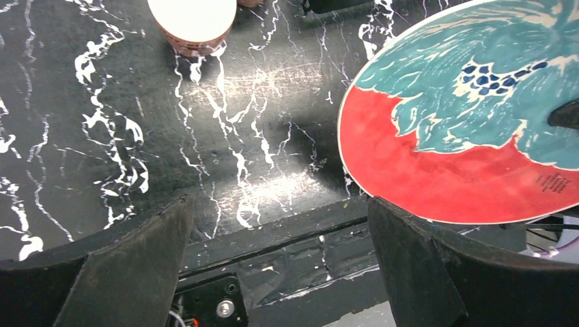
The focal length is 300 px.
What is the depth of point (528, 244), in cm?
48.0
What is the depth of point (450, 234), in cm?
9.5
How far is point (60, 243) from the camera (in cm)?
29.5
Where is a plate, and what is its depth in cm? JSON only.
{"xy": [453, 149], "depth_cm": 25.6}
